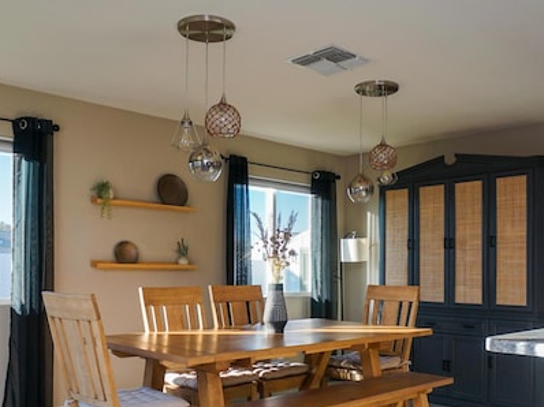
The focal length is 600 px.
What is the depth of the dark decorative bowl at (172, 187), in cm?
515.2
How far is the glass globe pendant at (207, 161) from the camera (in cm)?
321.5
